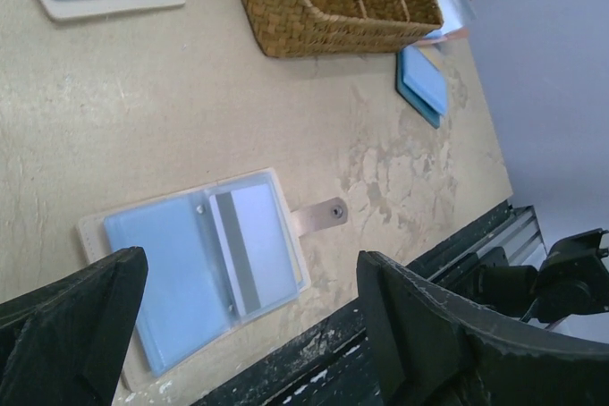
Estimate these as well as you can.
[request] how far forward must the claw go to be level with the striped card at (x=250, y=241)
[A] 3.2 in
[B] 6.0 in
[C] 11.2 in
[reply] A
